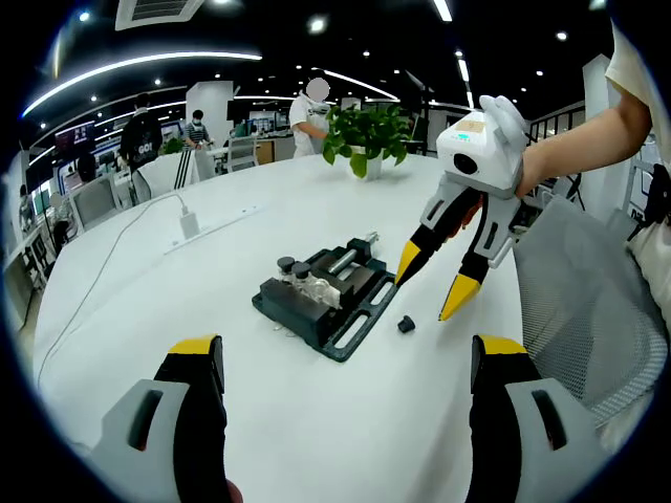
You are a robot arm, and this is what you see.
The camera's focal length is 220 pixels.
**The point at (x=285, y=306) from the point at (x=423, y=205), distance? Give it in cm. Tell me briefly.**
Roughly 49.5 cm.

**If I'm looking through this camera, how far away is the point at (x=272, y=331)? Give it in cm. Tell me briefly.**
Roughly 21.6 cm.

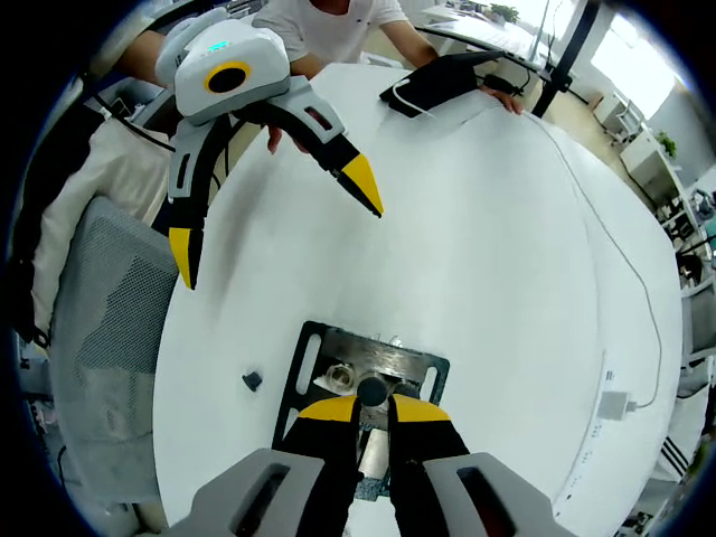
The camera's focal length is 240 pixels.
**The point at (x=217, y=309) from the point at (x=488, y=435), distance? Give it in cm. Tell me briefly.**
Roughly 30.8 cm.

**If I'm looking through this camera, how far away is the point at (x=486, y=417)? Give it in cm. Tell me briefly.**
Roughly 18.5 cm.

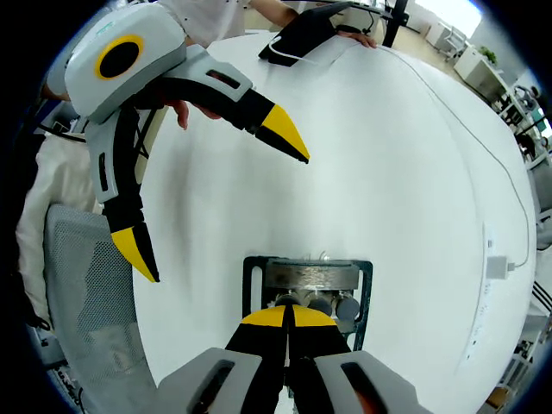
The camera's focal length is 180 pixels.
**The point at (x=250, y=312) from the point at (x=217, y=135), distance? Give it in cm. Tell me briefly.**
Roughly 22.3 cm.

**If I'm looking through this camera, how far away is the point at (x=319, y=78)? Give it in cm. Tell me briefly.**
Roughly 22.9 cm.

